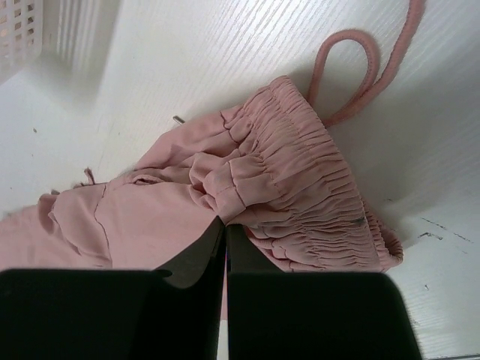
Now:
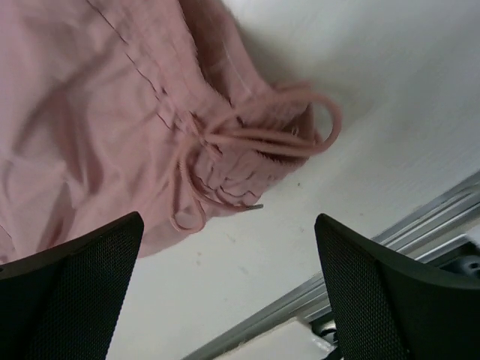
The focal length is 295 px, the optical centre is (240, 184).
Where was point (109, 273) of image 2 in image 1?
on the gripper
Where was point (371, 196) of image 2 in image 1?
out of view
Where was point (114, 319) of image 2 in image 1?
on the gripper
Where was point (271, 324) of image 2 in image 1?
out of view
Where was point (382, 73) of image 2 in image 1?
out of view
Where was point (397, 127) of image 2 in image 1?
out of view
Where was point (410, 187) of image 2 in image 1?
out of view
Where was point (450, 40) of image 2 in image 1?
out of view
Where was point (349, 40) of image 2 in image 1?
out of view
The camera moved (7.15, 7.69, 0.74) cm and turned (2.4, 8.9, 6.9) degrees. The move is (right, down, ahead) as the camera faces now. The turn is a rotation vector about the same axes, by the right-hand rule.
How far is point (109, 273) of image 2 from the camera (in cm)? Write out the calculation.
Same point in image 1: it moves with the camera, so can't triangulate
Depth ≈ 11.2 cm
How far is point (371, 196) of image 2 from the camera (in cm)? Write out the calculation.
Same point in image 1: out of view, so can't triangulate
Depth ≈ 23.4 cm
